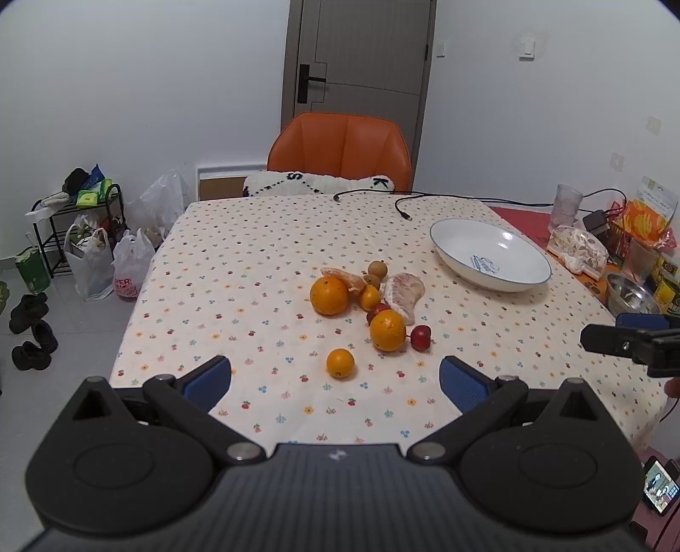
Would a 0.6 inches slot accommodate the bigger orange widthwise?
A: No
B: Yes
A
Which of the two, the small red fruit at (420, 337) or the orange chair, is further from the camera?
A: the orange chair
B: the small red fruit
A
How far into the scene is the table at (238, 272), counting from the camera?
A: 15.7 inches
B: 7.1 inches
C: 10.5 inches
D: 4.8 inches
A
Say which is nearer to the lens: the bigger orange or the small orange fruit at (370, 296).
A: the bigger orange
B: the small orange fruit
A
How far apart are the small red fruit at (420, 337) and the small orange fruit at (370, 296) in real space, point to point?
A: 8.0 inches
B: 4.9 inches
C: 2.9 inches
C
